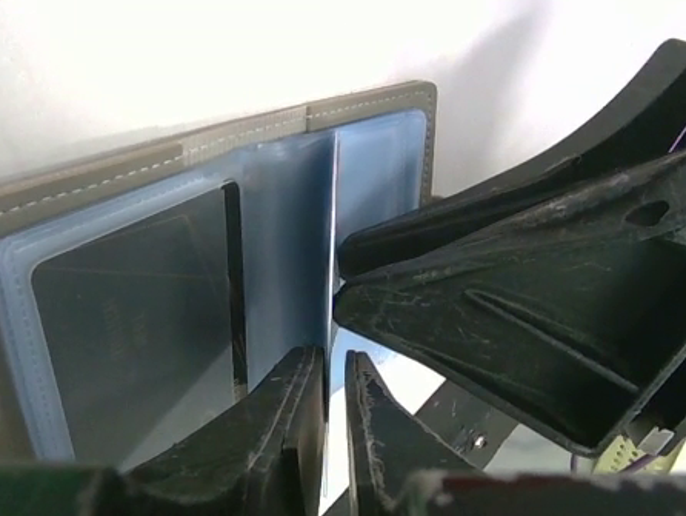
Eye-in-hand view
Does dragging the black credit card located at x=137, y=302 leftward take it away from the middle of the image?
yes
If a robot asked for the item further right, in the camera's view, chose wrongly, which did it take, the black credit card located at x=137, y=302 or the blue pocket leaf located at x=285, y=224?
the black credit card
